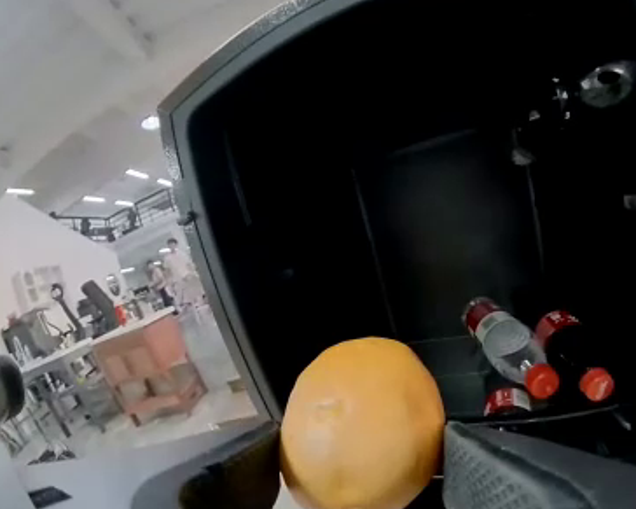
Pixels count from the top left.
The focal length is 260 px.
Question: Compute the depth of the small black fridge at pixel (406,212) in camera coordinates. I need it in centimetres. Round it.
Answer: 44 cm

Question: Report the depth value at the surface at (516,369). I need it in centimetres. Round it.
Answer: 24 cm

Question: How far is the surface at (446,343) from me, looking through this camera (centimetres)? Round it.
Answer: 44 cm

